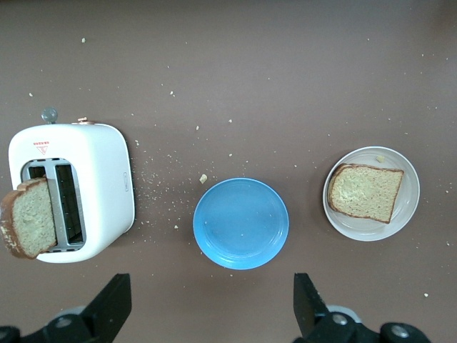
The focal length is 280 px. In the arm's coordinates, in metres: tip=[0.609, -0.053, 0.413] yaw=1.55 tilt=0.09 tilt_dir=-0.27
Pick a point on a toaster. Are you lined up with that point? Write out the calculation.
Toaster: pixel (81, 156)
Where the gripper would land: (230, 169)
Error right in the picture ~ -0.221 m
Error up in the picture ~ 0.047 m
Picture right, in the arm's axes = (cos(yaw), sin(yaw)) = (cos(1.55), sin(1.55)) = (0.021, 1.000)
Picture up, in the arm's axes = (-sin(yaw), cos(yaw)) = (-1.000, 0.021)
Move = error right * picture right + error up * picture up = -0.221 * (0.021, 1.000) + 0.047 * (-1.000, 0.021) = (-0.052, -0.220) m
New position = tip + move = (0.609, -0.053) + (-0.052, -0.220) = (0.557, -0.273) m
Length of the move = sqrt((-0.052)**2 + (-0.220)**2) = 0.226 m
Lined up (within 0.02 m)? 0.226 >= 0.02, so no
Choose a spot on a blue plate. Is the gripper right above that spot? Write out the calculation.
Blue plate: pixel (240, 217)
Where the gripper would land: (230, 169)
Error right in the picture ~ 0.018 m
Error up in the picture ~ -0.103 m
Picture right, in the arm's axes = (cos(yaw), sin(yaw)) = (cos(1.55), sin(1.55)) = (0.021, 1.000)
Picture up, in the arm's axes = (-sin(yaw), cos(yaw)) = (-1.000, 0.021)
Move = error right * picture right + error up * picture up = 0.018 * (0.021, 1.000) + (-0.103) * (-1.000, 0.021) = (0.103, 0.016) m
New position = tip + move = (0.609, -0.053) + (0.103, 0.016) = (0.712, -0.037) m
Length of the move = sqrt(0.103**2 + 0.016**2) = 0.104 m
Lined up (within 0.02 m)? 0.104 >= 0.02, so no
